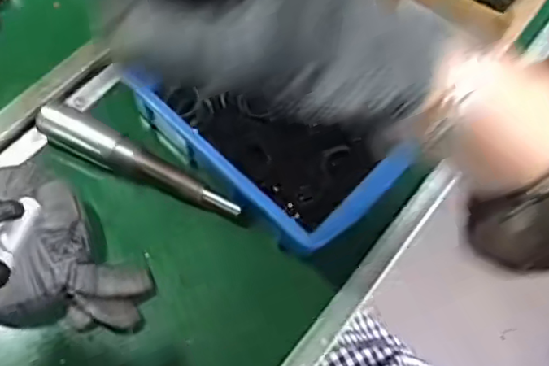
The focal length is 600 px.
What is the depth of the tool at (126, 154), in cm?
45.7
